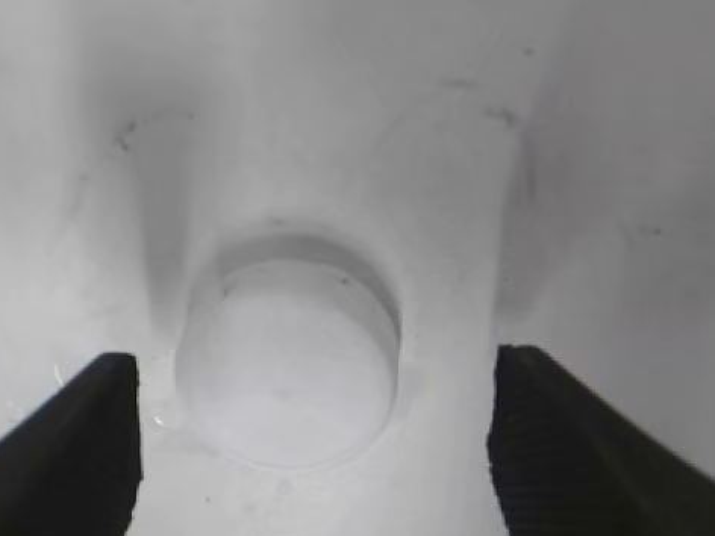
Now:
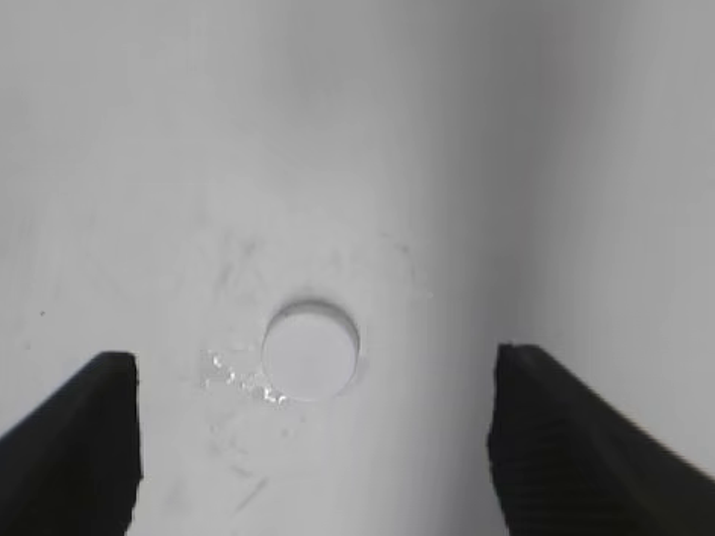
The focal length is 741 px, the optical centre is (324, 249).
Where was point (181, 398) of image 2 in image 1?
hidden
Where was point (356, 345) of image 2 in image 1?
[393, 349]
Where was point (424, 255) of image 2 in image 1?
[557, 128]
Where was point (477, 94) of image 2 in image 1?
out of view
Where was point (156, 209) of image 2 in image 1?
out of view
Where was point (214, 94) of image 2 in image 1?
out of view
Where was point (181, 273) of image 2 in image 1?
out of view
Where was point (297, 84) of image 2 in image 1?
out of view
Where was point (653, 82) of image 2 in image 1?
out of view
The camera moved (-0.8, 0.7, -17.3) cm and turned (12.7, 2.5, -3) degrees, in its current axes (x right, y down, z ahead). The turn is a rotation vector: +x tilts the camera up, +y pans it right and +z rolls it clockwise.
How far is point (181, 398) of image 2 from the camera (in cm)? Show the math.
Match in image 1: hidden, so can't triangulate
Estimated depth ≈ 31.4 cm
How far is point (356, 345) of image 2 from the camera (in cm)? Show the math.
Match in image 1: (393, 349)
Lens distortion: small
Corrected for the turn = (393, 349) rotated by (-12.7, -2.5, 3) degrees = (353, 527)
Shift in y = 527 - 345 = 182 px
Pixels from centre = 527 - 249 = 278 px
Depth = (focal length * move down - pixels from centre * move ahead) / shift = (741 * 0.7 - 278 * (-17.3)) / 182 = (518.7 - (-4809.4)) / 182 = 5328.1 / 182 = 29.3 cm
